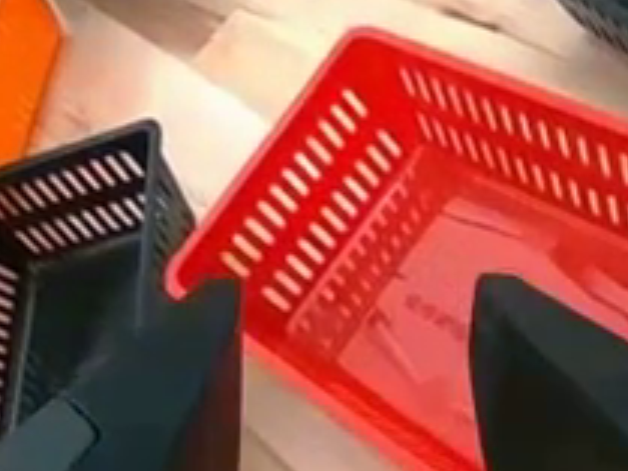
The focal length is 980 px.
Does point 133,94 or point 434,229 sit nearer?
point 434,229

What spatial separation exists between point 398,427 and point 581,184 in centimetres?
9.6

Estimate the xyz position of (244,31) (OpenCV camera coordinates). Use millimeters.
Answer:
(-32, -95, 450)

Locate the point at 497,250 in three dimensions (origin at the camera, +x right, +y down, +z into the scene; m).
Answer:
(0.062, 0.004, 0.341)

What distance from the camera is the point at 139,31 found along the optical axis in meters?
0.48

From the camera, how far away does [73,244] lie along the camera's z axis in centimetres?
42.2

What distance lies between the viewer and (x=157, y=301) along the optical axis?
0.34 m

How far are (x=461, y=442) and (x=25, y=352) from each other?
194 mm

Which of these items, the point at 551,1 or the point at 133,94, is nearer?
the point at 551,1

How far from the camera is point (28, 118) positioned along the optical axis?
0.47m

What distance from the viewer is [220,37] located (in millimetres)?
455

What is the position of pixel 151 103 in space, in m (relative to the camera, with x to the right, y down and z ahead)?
(-0.076, -0.062, 0.453)

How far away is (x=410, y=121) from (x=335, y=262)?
0.06 meters

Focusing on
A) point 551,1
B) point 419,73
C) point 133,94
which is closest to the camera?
point 419,73

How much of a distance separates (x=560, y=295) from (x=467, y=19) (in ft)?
0.43

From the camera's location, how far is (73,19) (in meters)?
0.51

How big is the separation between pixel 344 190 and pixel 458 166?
43mm

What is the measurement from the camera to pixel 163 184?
14.41 inches

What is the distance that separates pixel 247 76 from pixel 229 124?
2.6 cm

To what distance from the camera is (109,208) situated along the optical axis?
40.3 centimetres

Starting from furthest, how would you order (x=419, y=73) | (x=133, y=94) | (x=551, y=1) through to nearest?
(x=133, y=94), (x=551, y=1), (x=419, y=73)

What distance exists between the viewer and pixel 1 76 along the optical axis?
17.86 inches
